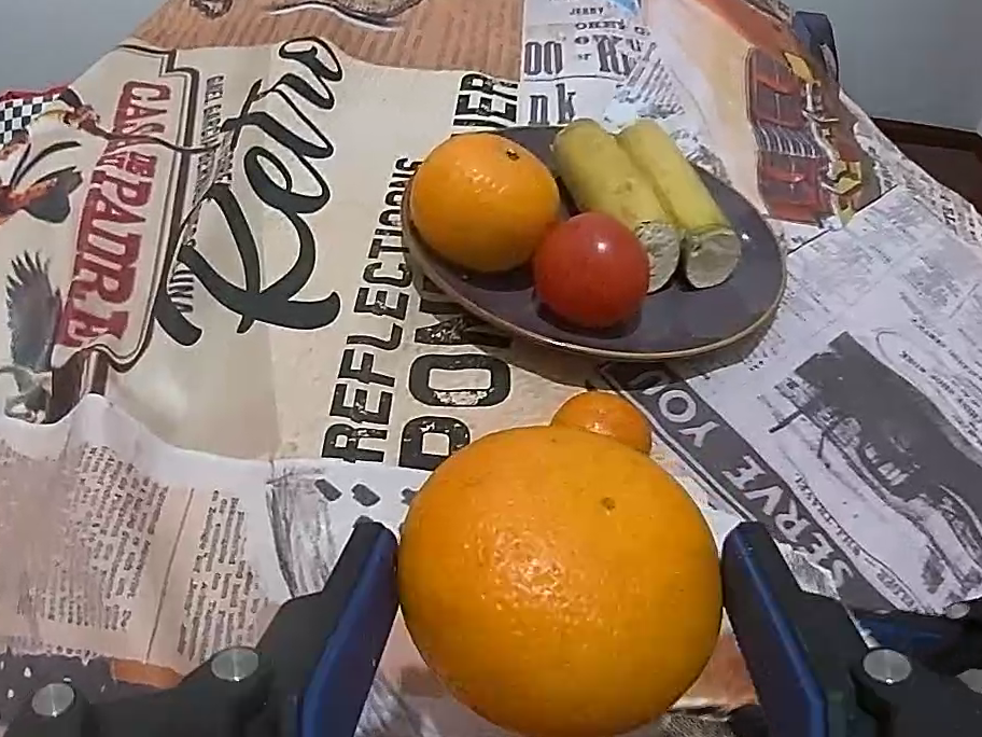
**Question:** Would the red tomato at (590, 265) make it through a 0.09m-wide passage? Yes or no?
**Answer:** yes

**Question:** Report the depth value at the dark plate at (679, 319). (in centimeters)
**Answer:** Approximately 30.3cm.

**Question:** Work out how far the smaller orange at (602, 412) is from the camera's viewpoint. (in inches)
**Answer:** Depth: 9.1in.

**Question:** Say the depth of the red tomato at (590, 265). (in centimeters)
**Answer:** Depth: 26.4cm.

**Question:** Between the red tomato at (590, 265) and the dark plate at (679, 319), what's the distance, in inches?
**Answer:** It comes to 2.4in.

